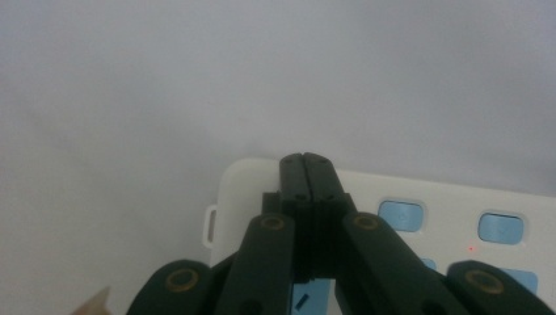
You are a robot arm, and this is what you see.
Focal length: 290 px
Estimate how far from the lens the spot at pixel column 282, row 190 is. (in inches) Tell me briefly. Around 3 inches.
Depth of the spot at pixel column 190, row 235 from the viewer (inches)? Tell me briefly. 6 inches, roughly.
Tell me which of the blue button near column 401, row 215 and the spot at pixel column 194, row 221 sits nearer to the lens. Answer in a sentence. The blue button near column 401, row 215 is closer.
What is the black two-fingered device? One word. Gripper
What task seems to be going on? The gripper seems to be reaching down to press or touch something on a white panel.
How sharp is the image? It looks somewhat soft, hazy and grainy.
